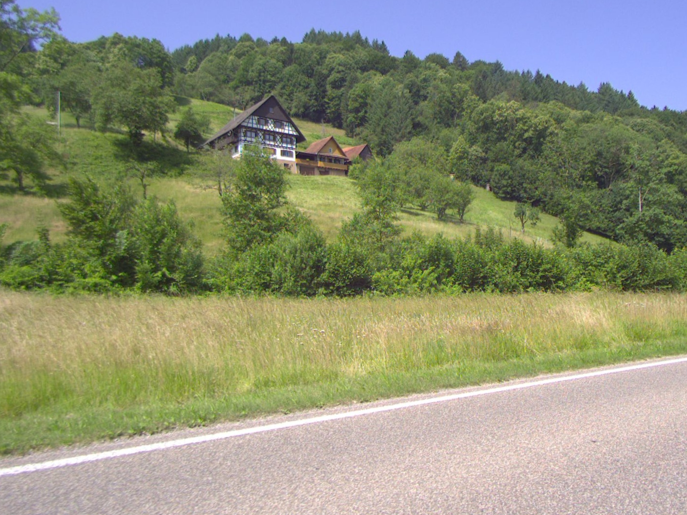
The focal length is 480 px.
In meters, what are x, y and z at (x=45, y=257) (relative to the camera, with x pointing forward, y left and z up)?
(25.21, 14.79, -0.02)

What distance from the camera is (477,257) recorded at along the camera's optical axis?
98.3ft

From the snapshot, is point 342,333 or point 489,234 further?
point 489,234

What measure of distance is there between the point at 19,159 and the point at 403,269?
30908mm

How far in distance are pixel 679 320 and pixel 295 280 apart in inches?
773

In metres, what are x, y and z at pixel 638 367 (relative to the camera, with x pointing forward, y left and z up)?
(6.76, -4.34, -1.56)

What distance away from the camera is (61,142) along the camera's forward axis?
80759mm

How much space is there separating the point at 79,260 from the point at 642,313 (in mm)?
26041

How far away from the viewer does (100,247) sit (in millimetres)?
26752

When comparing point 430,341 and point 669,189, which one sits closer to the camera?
point 430,341

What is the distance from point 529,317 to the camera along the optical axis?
9.11 m

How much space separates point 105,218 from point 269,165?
18321 mm

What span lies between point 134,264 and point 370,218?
21529 millimetres

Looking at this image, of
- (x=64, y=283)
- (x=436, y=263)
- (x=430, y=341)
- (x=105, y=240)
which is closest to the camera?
(x=430, y=341)

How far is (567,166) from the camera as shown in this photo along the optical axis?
47544 mm

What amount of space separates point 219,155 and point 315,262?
33.0m

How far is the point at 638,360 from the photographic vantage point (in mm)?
7144

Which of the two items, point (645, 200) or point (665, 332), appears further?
point (645, 200)

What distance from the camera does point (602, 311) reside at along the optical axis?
9804mm

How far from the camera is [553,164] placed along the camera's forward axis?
47.0 metres

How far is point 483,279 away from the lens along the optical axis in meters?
30.6

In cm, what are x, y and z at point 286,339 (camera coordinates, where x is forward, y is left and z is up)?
(764, 88, -123)

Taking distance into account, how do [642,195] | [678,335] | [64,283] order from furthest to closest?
[642,195] > [64,283] > [678,335]
